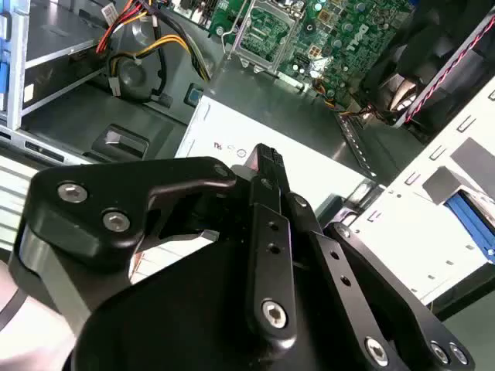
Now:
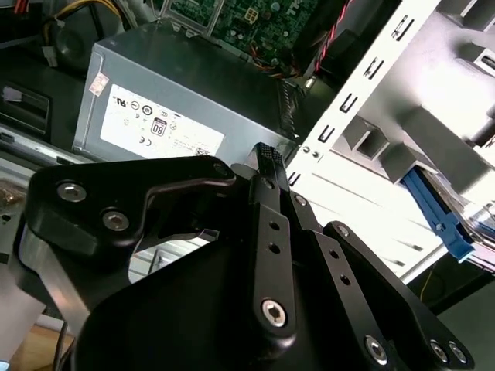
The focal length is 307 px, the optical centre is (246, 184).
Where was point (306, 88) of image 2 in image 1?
[363, 120]
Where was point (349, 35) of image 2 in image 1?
[440, 92]
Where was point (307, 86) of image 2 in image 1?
[364, 118]
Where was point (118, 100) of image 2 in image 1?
[215, 144]
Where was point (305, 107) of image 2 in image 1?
[367, 140]
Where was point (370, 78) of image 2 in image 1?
[461, 132]
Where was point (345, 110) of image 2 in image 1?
[433, 158]
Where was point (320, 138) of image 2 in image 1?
[406, 182]
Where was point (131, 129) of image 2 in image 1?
hidden
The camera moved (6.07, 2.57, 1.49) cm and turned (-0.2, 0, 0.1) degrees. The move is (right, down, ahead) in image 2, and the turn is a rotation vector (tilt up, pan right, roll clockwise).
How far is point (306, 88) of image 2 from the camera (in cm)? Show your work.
Same point in image 1: (363, 120)
Lens distortion: small
Without the rotation = (363, 120) rotated by (0.2, 0, -0.1) degrees = (363, 119)
Disparity in x = 363 - 306 = 57 px
Pixels from centre = 363 - 246 = 117 px
Depth = (focal length * move right - pixels from centre * move ahead) / disparity = (307 * 6.07 - 117 * 1.49) / 57 = (1863.49 - 174.33) / 57 = 1689.16 / 57 = 29.6 cm
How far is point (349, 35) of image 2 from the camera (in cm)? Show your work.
Same point in image 1: (440, 92)
Lens distortion: small
Without the rotation = (440, 92) rotated by (0.2, 0, -0.1) degrees = (440, 90)
Disparity in x = 440 - 349 = 91 px
Pixels from centre = 440 - 246 = 194 px
Depth = (focal length * move right - pixels from centre * move ahead) / disparity = (307 * 6.07 - 194 * 1.49) / 91 = (1863.49 - 289.06) / 91 = 1574.43 / 91 = 17.3 cm
